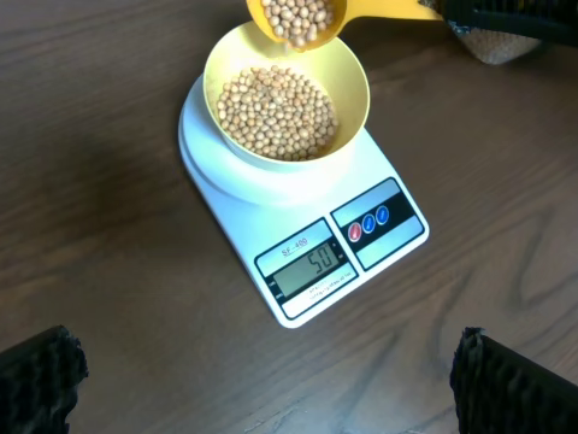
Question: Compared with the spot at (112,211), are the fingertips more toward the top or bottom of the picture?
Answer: bottom

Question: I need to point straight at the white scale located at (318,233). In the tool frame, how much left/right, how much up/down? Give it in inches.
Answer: right: 1.5 inches; down: 3.0 inches

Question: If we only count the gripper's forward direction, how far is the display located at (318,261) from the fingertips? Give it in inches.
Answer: 7.5 inches

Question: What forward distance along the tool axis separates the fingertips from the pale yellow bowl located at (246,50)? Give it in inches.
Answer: 10.0 inches

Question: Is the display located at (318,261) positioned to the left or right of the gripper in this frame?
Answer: right

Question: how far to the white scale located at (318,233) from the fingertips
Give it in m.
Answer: 0.221 meters

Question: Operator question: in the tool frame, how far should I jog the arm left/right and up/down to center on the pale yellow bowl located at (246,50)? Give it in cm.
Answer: left: 2.0 centimeters; up: 5.5 centimeters

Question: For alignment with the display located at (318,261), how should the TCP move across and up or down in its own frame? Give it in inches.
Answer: right: 1.4 inches; down: 3.7 inches

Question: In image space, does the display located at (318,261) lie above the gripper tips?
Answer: yes

